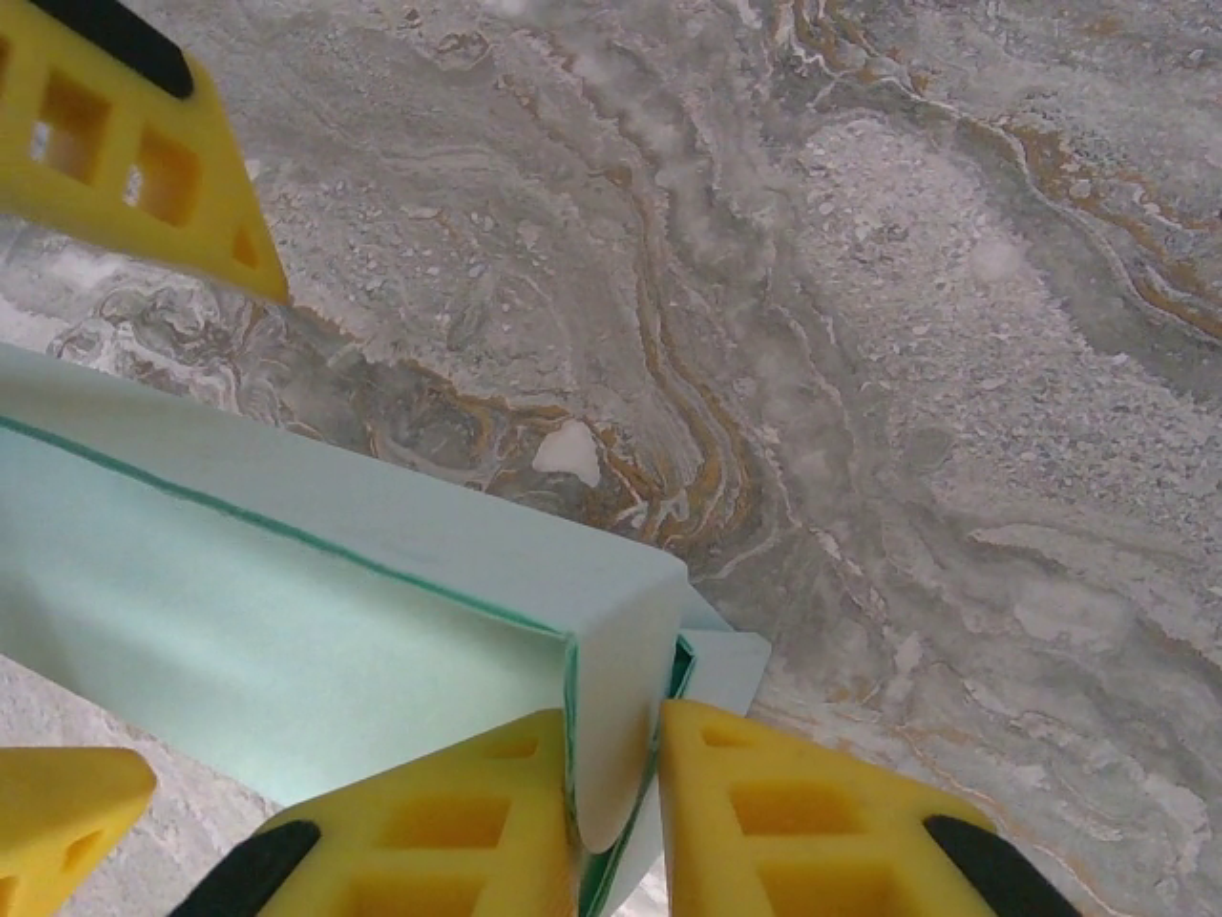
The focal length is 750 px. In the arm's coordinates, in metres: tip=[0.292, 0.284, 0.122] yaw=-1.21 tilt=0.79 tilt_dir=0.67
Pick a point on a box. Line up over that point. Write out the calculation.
Box: at (287, 631)
Where the gripper would land: (622, 741)
Gap right in the picture ≈ -0.050 m
Gap up in the picture ≈ 0.016 m
Picture right, in the arm's axes = (cos(yaw), sin(yaw)) = (cos(-1.21), sin(-1.21)) = (0.353, -0.936)
Picture up, in the arm's axes = (-sin(yaw), cos(yaw)) = (0.936, 0.353)
Move = gap right · picture right + gap up · picture up = -0.050 · (0.353, -0.936) + 0.016 · (0.936, 0.353) = (-0.003, 0.052) m
New position = tip + move = (0.292, 0.284) + (-0.003, 0.052) = (0.289, 0.336) m
Length of the move = √((-0.003)² + 0.052²) = 0.052 m
Lined up before the move (within 0.02 m)? 0.052 ≥ 0.02, so no
